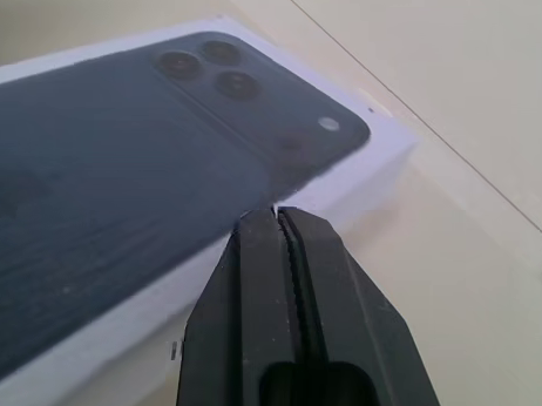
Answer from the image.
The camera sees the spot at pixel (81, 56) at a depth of 14.0 cm.
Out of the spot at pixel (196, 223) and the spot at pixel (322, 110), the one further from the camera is the spot at pixel (322, 110).
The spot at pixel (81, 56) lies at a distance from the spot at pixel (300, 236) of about 10.3 cm.
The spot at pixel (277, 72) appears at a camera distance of 16.0 cm.
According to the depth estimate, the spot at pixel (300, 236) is 7.8 cm from the camera.
